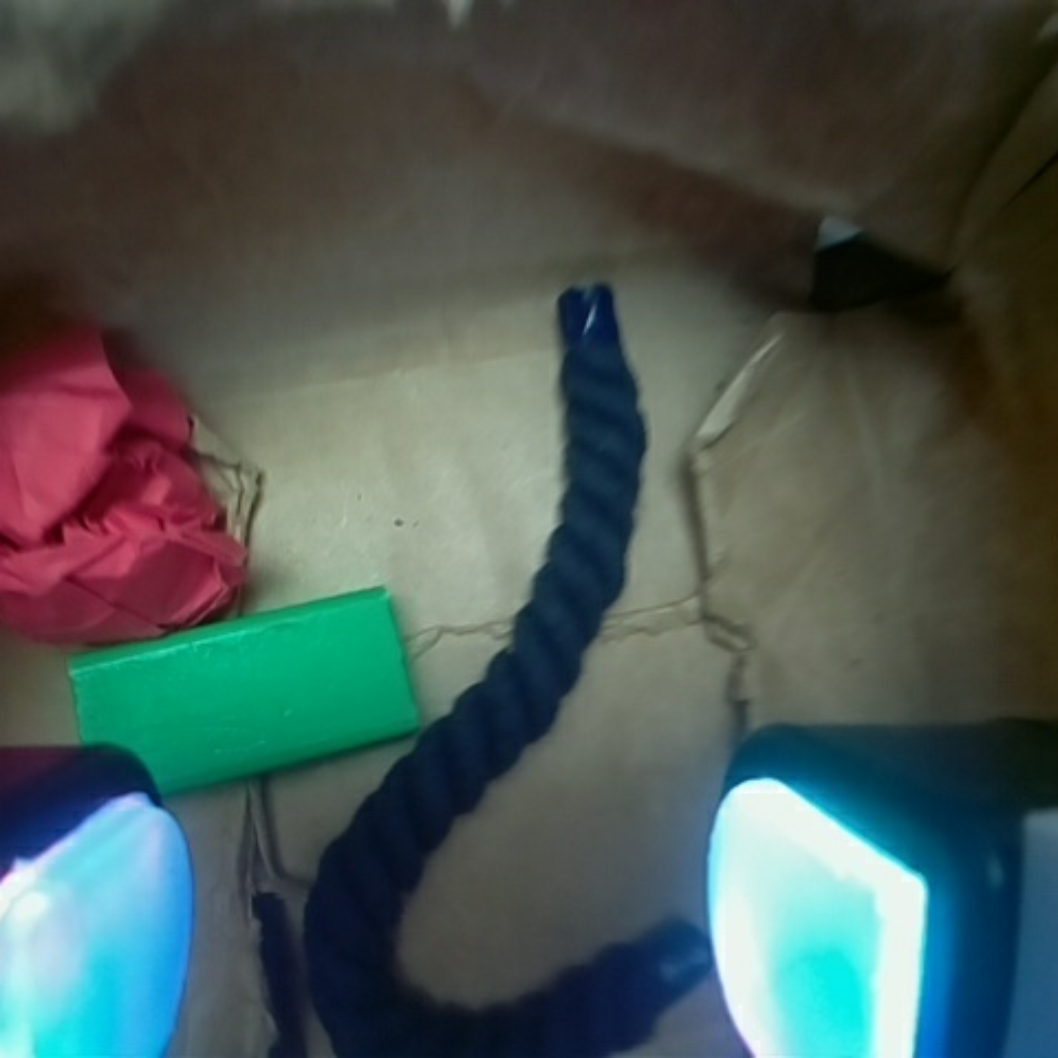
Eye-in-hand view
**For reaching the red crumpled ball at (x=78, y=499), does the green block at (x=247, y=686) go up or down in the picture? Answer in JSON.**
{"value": "up"}

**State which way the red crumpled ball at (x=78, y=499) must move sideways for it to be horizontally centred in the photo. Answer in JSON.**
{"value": "right"}

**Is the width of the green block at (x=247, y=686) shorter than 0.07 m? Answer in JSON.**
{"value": true}

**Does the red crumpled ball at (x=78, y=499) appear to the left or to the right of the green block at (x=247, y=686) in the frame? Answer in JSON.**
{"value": "left"}

